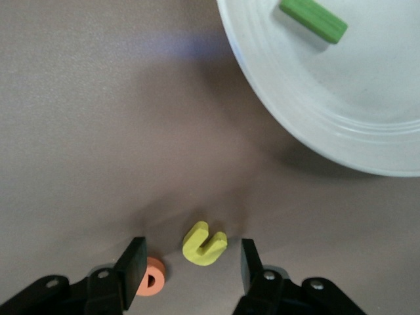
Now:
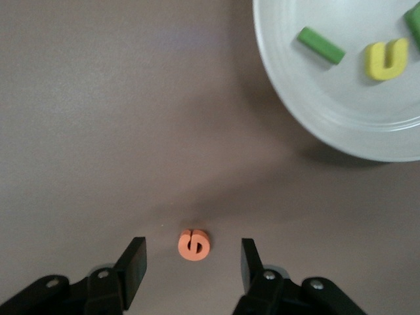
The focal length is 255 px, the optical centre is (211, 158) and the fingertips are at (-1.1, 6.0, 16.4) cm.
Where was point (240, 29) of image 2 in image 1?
out of view
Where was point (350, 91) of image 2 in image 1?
[352, 80]
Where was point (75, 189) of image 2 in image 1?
out of view
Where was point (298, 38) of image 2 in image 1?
[281, 5]
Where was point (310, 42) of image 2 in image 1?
[297, 11]
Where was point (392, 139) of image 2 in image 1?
[398, 144]
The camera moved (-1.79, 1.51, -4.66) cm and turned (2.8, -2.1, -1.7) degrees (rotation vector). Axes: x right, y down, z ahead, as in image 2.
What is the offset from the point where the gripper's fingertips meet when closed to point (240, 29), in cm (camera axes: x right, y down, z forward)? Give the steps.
Match in image 1: out of view, so can't triangulate
Estimated depth ≈ 16.7 cm
Right of the camera ≈ 1.9 cm
Down from the camera ≈ -8.6 cm
Offset = (right, down, depth) - fingertips = (1.9, -8.6, 16.7) - (-1.1, 6.0, 16.4) = (3.0, -14.6, 0.3) cm
Between the fingers? no
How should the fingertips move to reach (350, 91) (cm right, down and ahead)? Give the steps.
Match in image 1: (352, 80)
Lens distortion: small
Without the rotation = (352, 80) rotated by (-2.8, 2.1, 1.7) degrees = (365, 96)
Disparity in x = 365 - 350 = 15 px
Pixels from centre = 365 - 211 = 154 px
Depth = (focal length × move right - pixels from centre × move ahead) / disparity = (255 × (-1.79) - 154 × (-4.66)) / 15 = (-456.45 - (-717.64)) / 15 = 261.19 / 15 = 17.4 cm
Right of the camera = (x - centre x) × depth / focal length = (350 - 211) × 17.4 / 255 = 9.5 cm
Down from the camera = (y - centre y) × depth / focal length = (91 - 158) × 17.4 / 255 = -4.6 cm
Offset = (right, down, depth) - fingertips = (9.5, -4.6, 17.4) - (-1.1, 6.0, 16.4) = (10.6, -10.6, 1.0) cm
Between the fingers? no
